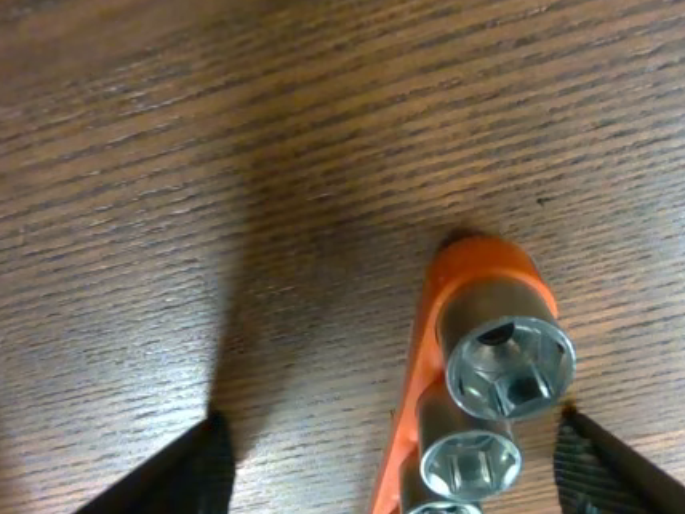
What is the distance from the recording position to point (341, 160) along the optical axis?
0.242 feet

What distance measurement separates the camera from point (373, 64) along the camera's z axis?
6.8cm

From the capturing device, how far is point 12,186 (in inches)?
3.19

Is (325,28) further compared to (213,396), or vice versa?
(213,396)

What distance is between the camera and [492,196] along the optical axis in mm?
73

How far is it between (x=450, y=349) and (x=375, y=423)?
37 millimetres

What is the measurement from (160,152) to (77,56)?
1.5cm

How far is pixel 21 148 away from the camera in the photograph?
0.078 meters

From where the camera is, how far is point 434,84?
0.222 ft

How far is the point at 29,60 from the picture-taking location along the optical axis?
0.238 feet

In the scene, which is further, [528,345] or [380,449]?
[380,449]

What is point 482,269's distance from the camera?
0.226 feet

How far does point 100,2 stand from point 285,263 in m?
0.042

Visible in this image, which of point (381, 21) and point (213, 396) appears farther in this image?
point (213, 396)

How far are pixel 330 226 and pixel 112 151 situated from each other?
0.032 metres

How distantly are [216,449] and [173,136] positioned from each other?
0.169ft

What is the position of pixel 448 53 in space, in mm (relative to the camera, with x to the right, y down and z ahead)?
(14, -26, 66)

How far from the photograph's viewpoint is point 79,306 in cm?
8.9

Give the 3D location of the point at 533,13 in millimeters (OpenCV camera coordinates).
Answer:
(24, -31, 63)

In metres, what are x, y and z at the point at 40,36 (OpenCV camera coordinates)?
(-0.039, -0.028, 0.071)

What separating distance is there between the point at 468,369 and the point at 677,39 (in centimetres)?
5.0
